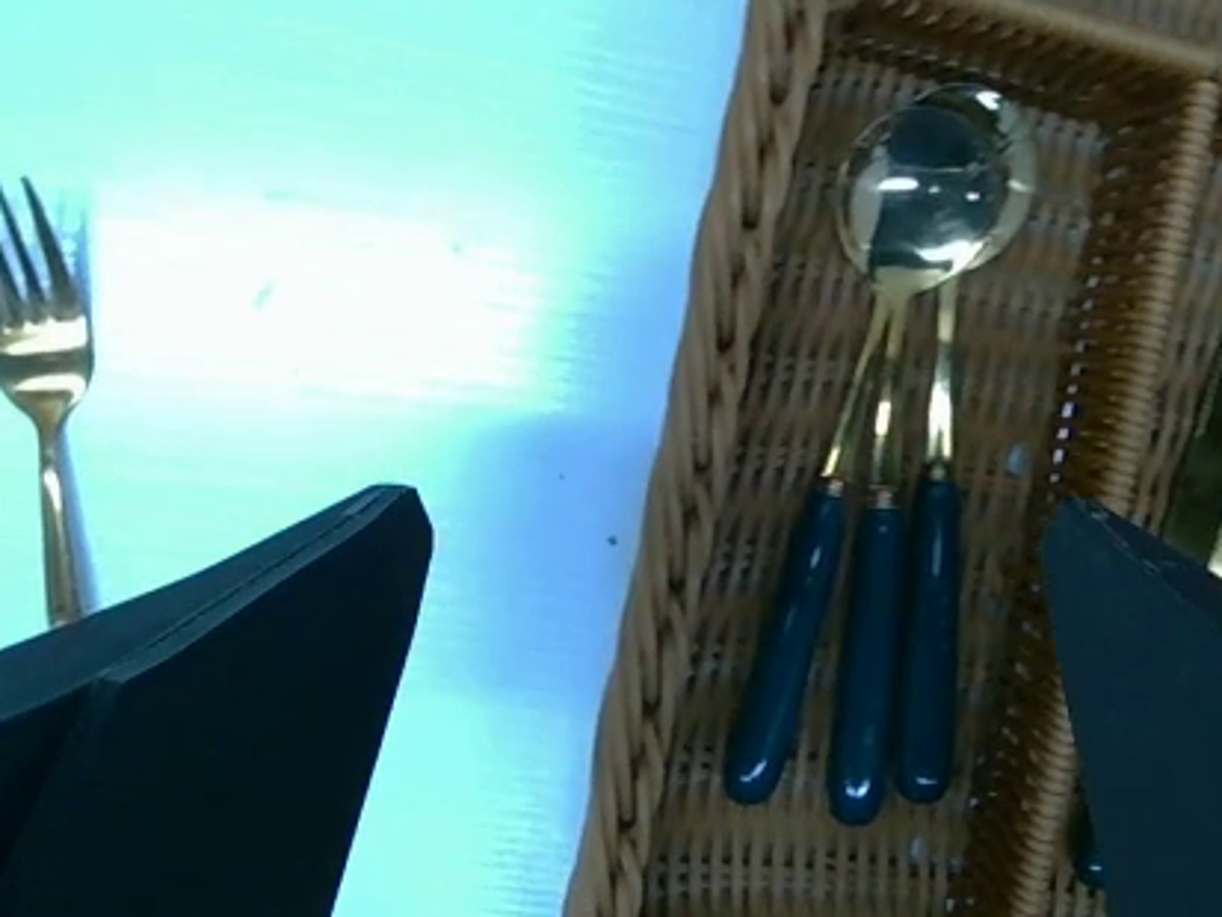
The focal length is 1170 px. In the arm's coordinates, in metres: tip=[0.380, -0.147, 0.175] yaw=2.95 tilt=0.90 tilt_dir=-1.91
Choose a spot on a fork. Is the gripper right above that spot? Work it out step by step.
Fork: at (34, 306)
Spot straight below the gripper: (661, 470)
Error right in the picture ≈ -0.148 m
Error up in the picture ≈ 0.038 m
Picture right, in the arm's axes = (cos(yaw), sin(yaw)) = (cos(2.95), sin(2.95)) = (-0.982, 0.190)
Picture up, in the arm's axes = (-sin(yaw), cos(yaw)) = (-0.190, -0.982)
Move = error right × picture right + error up × picture up = -0.148 × (-0.982, 0.190) + 0.038 × (-0.190, -0.982) = (0.138, -0.065) m
Target = tip + move = (0.380, -0.147) + (0.138, -0.065) = (0.518, -0.212) m
Length of the move = √(0.138² + (-0.065)²) = 0.153 m
Lined up (within 0.02 m)? 0.153 ≥ 0.02, so no
